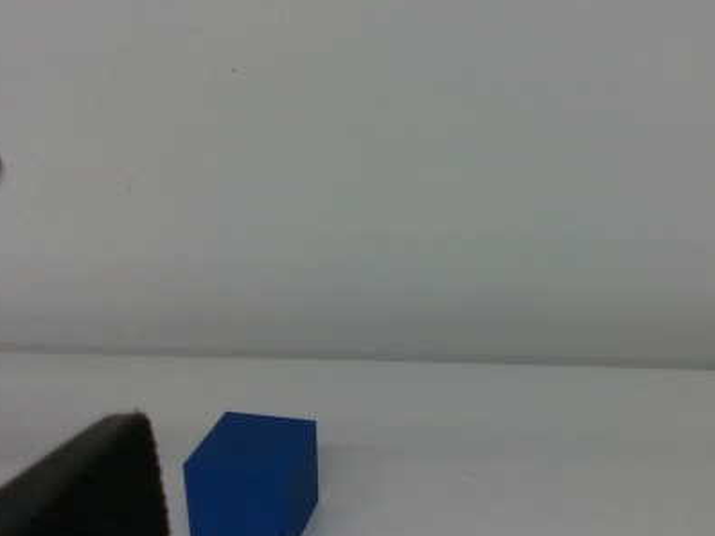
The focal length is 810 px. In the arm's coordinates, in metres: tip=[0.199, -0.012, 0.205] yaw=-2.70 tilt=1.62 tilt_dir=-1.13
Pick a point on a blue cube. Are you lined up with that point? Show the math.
Blue cube: pixel (254, 464)
Spot straight below the gripper: below the picture
Offset right in the picture ~ -0.092 m
Offset up in the picture ~ 0.250 m
Picture right, in the arm's axes = (cos(yaw), sin(yaw)) = (cos(-2.70), sin(-2.70)) = (-0.904, -0.427)
Picture up, in the arm's axes = (-sin(yaw), cos(yaw)) = (0.427, -0.904)
Move = offset right * picture right + offset up * picture up = -0.092 * (-0.904, -0.427) + 0.250 * (0.427, -0.904) = (0.190, -0.187) m
Target = tip + move = (0.199, -0.012) + (0.190, -0.187) = (0.389, -0.199) m
Length of the move = sqrt(0.190**2 + (-0.187)**2) = 0.267 m
Lined up (within 0.02 m)? 0.267 >= 0.02, so no
